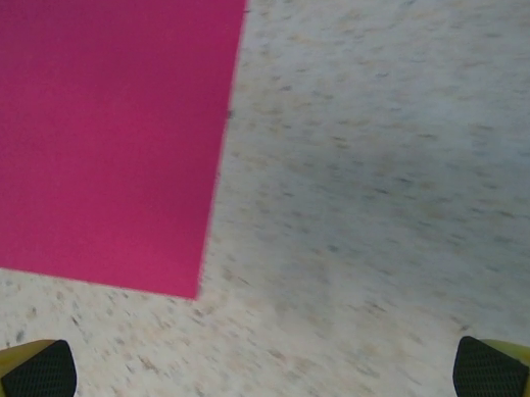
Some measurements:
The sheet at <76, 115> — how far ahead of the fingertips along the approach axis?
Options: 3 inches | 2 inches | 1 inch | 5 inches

5 inches

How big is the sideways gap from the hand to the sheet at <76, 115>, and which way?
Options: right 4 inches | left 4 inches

left 4 inches

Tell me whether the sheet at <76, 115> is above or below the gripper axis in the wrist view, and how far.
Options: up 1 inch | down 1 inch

up 1 inch

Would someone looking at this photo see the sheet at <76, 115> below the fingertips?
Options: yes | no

no

